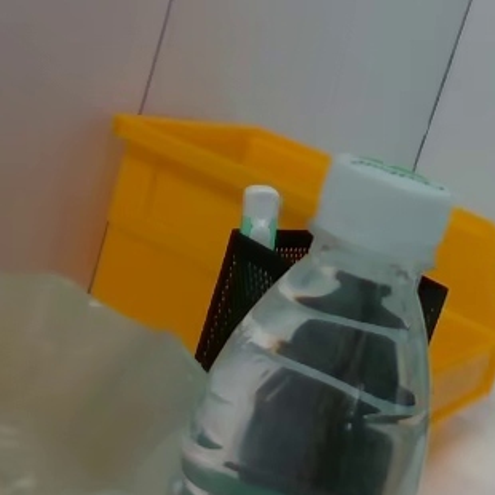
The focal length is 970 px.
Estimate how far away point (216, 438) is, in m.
0.225
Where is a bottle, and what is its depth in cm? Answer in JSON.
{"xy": [304, 455], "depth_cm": 22.0}
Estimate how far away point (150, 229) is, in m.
0.530
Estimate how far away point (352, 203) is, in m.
0.227
